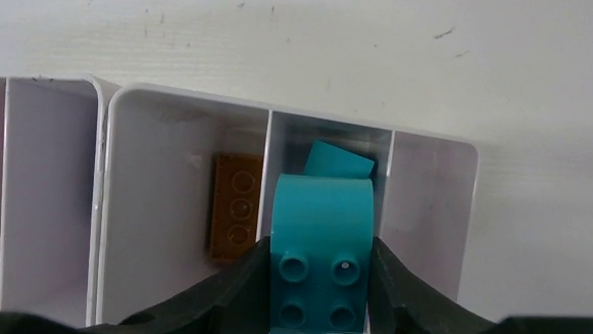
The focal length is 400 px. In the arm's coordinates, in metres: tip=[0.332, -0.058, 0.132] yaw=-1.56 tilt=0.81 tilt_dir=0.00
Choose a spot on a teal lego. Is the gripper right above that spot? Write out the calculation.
Teal lego: at (318, 258)
Going straight down, the gripper lands at: (319, 245)
Gap right in the image: about 0.000 m
Gap up in the image: about -0.001 m
Image right, in the arm's axes = (cos(yaw), sin(yaw)) = (cos(-1.56), sin(-1.56)) = (0.011, -1.000)
Image up, in the arm's axes = (-sin(yaw), cos(yaw)) = (1.000, 0.011)
Move = gap right * image right + gap up * image up = 0.000 * (0.011, -1.000) + (-0.001) * (1.000, 0.011) = (-0.001, 0.000) m
New position = tip + move = (0.332, -0.058) + (-0.001, 0.000) = (0.331, -0.058) m
Distance to move = sqrt((-0.001)^2 + 0.000^2) = 0.001 m
Lined up (within 0.02 m)? 0.001 < 0.02, so yes
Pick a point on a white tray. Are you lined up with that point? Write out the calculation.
White tray: at (153, 187)
Going straight down, the gripper lands at: (319, 245)
Gap right in the image: about -0.066 m
Gap up in the image: about 0.021 m
Image right, in the arm's axes = (cos(yaw), sin(yaw)) = (cos(-1.56), sin(-1.56)) = (0.011, -1.000)
Image up, in the arm's axes = (-sin(yaw), cos(yaw)) = (1.000, 0.011)
Move = gap right * image right + gap up * image up = -0.066 * (0.011, -1.000) + 0.021 * (1.000, 0.011) = (0.020, 0.066) m
New position = tip + move = (0.332, -0.058) + (0.020, 0.066) = (0.352, 0.008) m
Distance to move = sqrt(0.020^2 + 0.066^2) = 0.069 m
Lined up (within 0.02 m)? 0.069 >= 0.02, so no
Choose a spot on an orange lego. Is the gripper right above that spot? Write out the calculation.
Orange lego: at (233, 207)
Going straight down, the gripper lands at: (319, 245)
Gap right in the image: about -0.055 m
Gap up in the image: about 0.005 m
Image right, in the arm's axes = (cos(yaw), sin(yaw)) = (cos(-1.56), sin(-1.56)) = (0.011, -1.000)
Image up, in the arm's axes = (-sin(yaw), cos(yaw)) = (1.000, 0.011)
Move = gap right * image right + gap up * image up = -0.055 * (0.011, -1.000) + 0.005 * (1.000, 0.011) = (0.004, 0.055) m
New position = tip + move = (0.332, -0.058) + (0.004, 0.055) = (0.336, -0.003) m
Distance to move = sqrt(0.004^2 + 0.055^2) = 0.055 m
Lined up (within 0.02 m)? 0.055 >= 0.02, so no
